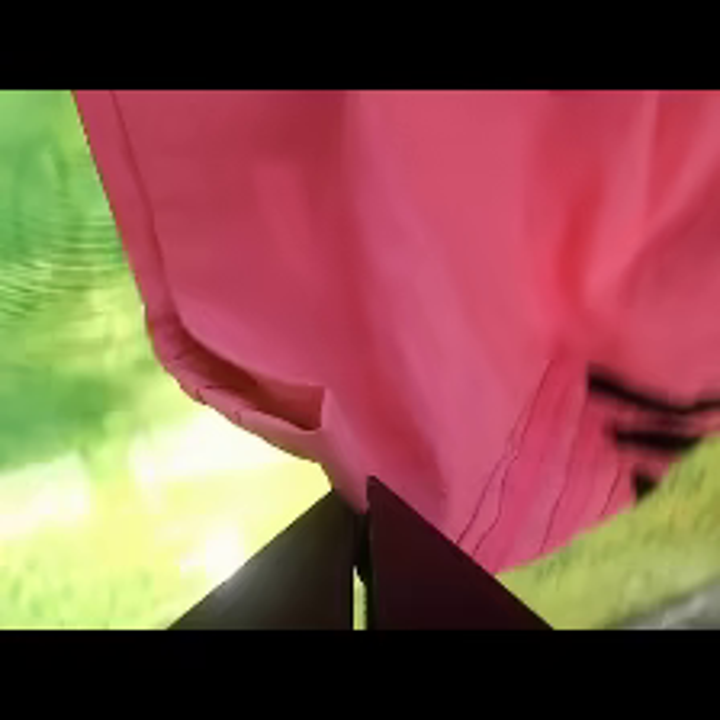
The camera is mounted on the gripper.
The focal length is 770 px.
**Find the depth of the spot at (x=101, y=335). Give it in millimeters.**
232 millimeters.

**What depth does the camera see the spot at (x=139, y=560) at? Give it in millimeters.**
254 millimeters.

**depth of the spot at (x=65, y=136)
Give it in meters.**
0.215 meters.

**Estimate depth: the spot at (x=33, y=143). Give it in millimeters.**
213 millimeters.

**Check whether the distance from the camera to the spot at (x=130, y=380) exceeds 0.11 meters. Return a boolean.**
True

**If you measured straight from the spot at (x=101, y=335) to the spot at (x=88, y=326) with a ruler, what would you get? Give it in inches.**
0.2 inches.

